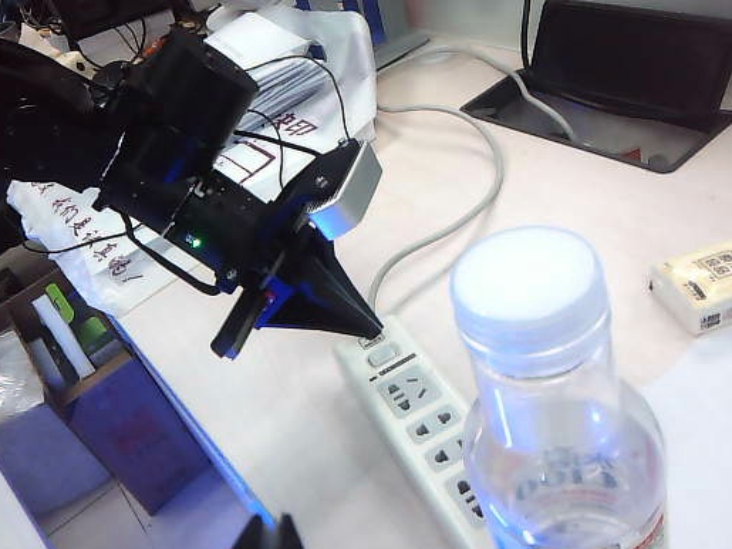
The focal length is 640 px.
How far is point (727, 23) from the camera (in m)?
0.60
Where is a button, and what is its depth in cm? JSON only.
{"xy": [381, 354], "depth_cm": 47.0}
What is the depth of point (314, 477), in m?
0.45
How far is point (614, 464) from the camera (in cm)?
19.0
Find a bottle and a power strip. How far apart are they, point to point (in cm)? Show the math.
Bottle: pixel (564, 444), depth ≈ 18.6 cm
Power strip: pixel (418, 414), depth ≈ 42.3 cm
Offset in the image plane ≈ 4.5 cm
Depth offset = 42.3 - 18.6 = 23.7 cm
Straight-line distance = √(offset in the image plane² + depth offset²) = √(4.5² + 23.7²) = 24.1 cm
